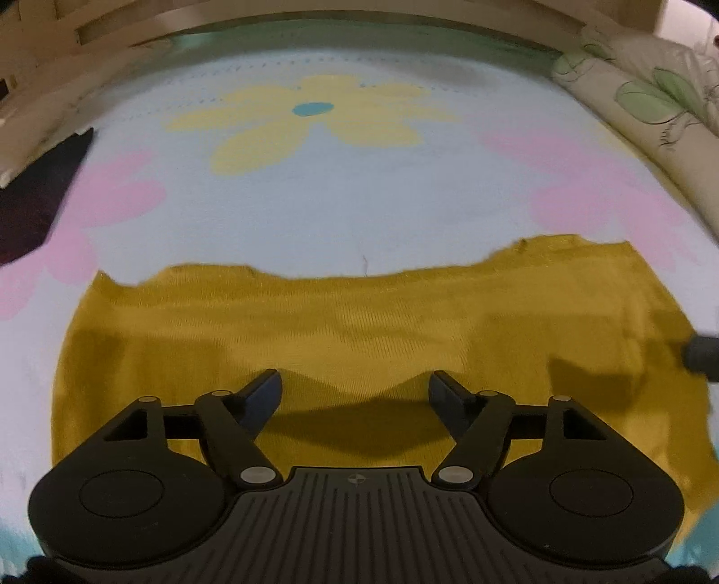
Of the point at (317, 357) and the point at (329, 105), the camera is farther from the point at (329, 105).
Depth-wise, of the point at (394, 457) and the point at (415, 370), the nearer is the point at (394, 457).
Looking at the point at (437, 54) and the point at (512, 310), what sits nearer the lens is the point at (512, 310).
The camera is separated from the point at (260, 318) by 0.184 m.
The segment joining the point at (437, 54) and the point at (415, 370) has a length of 0.670 m.
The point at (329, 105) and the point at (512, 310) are 0.326 m apart.
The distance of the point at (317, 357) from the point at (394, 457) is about 0.064 m.
